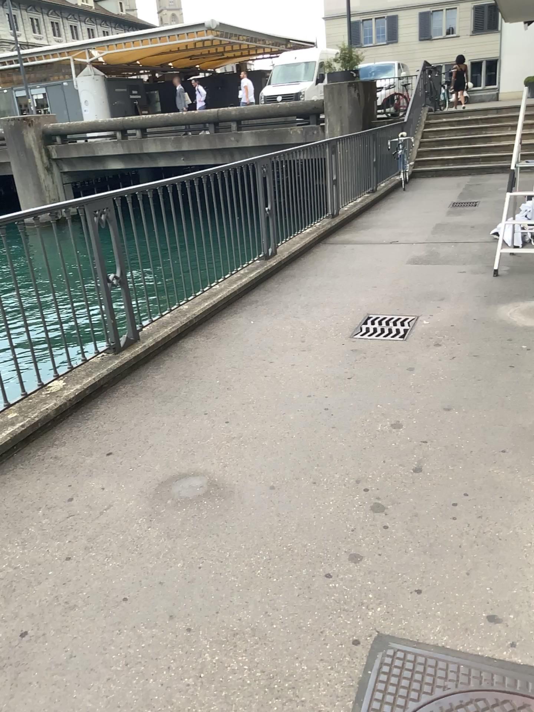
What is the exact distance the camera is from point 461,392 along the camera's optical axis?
3.26 meters

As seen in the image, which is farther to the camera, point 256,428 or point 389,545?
point 256,428

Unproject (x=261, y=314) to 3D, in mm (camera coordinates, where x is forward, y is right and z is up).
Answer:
(4895, -36, 280)

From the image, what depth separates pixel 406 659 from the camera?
173cm

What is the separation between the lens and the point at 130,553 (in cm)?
226

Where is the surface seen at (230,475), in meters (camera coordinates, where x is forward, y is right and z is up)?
(2.71, -0.16, -0.58)

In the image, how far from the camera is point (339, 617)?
1.89 meters

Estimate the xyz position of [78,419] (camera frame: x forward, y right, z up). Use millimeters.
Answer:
(3357, -1065, -407)

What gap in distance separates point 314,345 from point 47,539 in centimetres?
230

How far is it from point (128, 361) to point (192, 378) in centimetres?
57

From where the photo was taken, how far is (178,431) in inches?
124

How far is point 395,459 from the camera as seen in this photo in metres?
2.72

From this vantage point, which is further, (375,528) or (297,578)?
(375,528)

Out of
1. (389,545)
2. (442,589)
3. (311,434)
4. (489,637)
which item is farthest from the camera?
(311,434)

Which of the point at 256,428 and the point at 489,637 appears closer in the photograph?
the point at 489,637

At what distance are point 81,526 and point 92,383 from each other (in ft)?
4.71

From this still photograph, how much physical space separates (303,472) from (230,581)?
712mm

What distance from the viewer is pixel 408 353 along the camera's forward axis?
3.88 metres

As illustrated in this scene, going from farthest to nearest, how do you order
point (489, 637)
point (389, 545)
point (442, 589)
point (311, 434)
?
point (311, 434) → point (389, 545) → point (442, 589) → point (489, 637)

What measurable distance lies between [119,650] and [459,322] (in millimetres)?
3277

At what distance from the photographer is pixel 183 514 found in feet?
8.08

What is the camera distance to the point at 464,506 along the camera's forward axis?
2.35 metres

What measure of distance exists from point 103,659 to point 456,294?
13.0 ft
